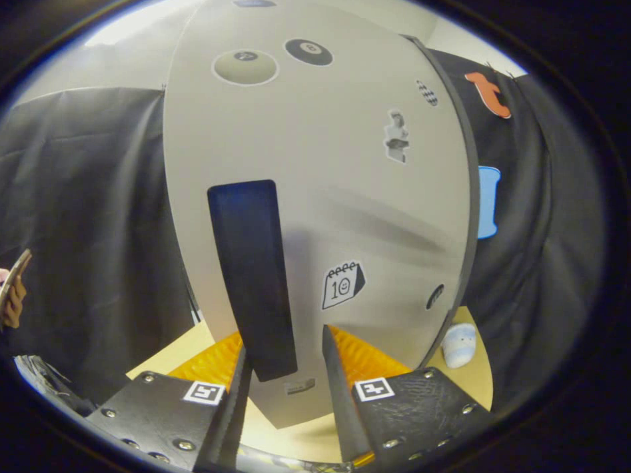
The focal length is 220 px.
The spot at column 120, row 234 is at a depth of 49.7 cm.
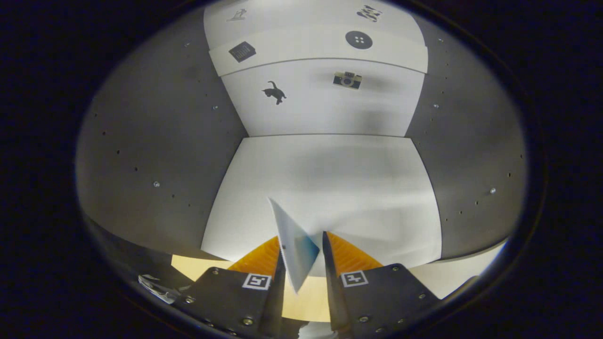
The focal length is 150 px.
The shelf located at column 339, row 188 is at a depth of 19.8 cm.
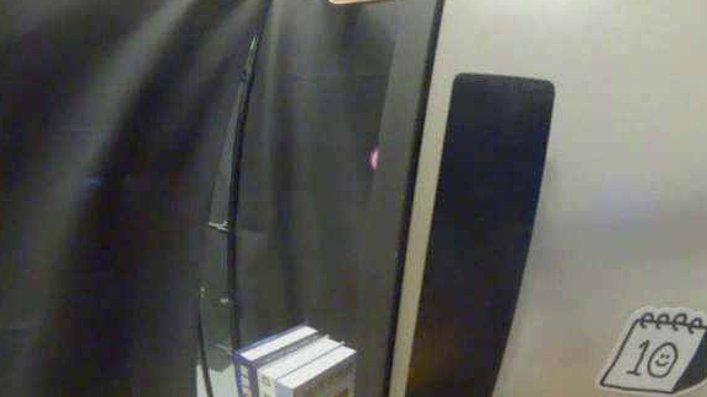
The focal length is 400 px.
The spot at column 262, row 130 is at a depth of 78.7 cm.
